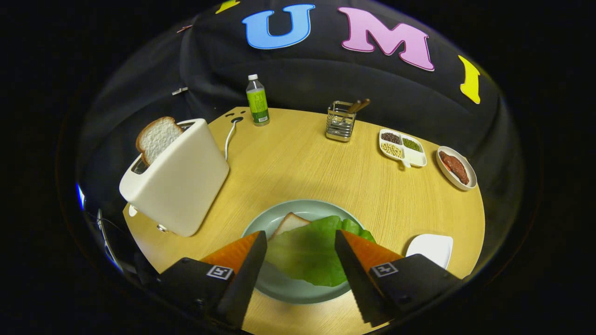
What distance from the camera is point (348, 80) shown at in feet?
1.453

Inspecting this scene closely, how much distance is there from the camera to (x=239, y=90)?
1.995 ft

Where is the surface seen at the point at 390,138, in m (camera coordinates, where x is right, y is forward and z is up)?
(0.280, 0.417, 0.127)

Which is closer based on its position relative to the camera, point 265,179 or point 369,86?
point 265,179

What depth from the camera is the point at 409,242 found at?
0.207 meters

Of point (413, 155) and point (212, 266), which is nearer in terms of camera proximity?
point (212, 266)

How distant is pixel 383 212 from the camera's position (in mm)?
260

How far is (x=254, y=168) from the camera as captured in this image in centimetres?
35.0

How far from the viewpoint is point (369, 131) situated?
1.553 ft

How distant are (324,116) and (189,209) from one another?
1.841 feet

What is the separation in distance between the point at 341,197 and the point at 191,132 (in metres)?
0.303

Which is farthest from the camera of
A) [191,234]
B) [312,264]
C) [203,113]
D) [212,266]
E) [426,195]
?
[203,113]

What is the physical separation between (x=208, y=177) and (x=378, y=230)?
0.333 m

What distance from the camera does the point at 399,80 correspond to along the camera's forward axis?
1.183 ft

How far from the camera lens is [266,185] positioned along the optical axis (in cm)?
31.1

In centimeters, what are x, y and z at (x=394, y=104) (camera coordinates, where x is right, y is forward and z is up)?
(35.2, 44.7, 30.3)

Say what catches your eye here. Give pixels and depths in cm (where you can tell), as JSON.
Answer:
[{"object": "empty white tray", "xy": [433, 249]}, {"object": "green plate", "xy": [279, 288]}, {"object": "toaster", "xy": [179, 179], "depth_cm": 17.9}, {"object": "leafy greens", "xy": [309, 251]}, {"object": "bread slice", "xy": [157, 137]}]

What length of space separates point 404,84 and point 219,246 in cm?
74.7
